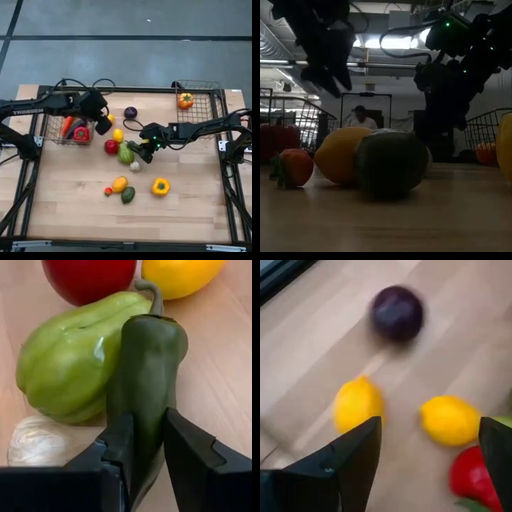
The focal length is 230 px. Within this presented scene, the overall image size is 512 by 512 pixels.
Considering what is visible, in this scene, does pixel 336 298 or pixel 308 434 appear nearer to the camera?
pixel 308 434

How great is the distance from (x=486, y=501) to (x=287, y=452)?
20.4cm

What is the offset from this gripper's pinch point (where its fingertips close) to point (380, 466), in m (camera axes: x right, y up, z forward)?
(-0.027, -0.069, 0.142)

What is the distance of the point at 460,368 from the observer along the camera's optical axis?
0.282 meters

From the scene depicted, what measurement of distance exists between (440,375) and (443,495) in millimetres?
140

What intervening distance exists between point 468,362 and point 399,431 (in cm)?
12.6

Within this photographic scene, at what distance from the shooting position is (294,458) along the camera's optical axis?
0.817ft

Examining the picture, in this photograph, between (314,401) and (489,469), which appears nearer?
(489,469)

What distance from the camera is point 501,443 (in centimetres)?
7.9

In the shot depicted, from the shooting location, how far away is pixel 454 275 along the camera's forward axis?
31.8 cm

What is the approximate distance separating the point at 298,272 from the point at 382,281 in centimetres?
11.0

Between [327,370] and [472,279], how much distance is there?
24.2cm

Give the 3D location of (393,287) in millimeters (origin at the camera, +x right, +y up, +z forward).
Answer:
(9, 111, 256)

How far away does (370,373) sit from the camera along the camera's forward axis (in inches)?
10.88

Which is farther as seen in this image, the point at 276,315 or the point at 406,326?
the point at 276,315

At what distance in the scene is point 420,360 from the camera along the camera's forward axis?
0.283 meters

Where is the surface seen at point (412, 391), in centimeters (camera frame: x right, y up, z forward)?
(3.2, -0.6, 27.2)

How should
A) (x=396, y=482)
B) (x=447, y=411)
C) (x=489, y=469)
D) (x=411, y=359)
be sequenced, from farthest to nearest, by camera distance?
(x=411, y=359) > (x=396, y=482) > (x=447, y=411) > (x=489, y=469)

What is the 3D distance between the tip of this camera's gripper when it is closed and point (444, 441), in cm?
13.3

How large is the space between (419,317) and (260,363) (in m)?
0.190

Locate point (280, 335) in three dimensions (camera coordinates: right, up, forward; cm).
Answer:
(-12.5, 6.0, 28.5)

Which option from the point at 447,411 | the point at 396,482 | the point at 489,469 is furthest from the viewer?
the point at 396,482

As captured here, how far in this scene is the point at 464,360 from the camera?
0.285m

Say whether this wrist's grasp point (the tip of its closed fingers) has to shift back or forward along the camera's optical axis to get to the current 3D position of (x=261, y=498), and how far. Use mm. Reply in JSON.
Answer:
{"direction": "back", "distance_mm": 68}

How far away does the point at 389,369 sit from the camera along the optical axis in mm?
279

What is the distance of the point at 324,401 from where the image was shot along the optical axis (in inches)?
10.49

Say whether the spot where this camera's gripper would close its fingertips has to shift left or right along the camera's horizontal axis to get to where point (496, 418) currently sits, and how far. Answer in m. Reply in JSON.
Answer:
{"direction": "right", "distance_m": 0.101}
